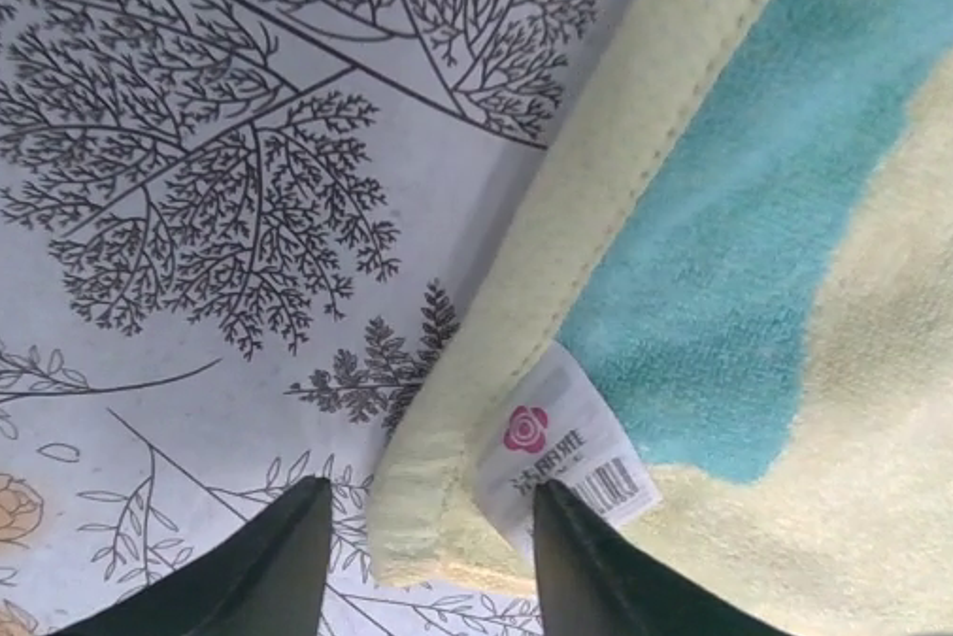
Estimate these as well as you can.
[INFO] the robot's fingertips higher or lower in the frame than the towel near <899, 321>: Lower.
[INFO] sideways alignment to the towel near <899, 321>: 92 millimetres to the right.
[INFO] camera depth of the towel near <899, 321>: 158 millimetres.
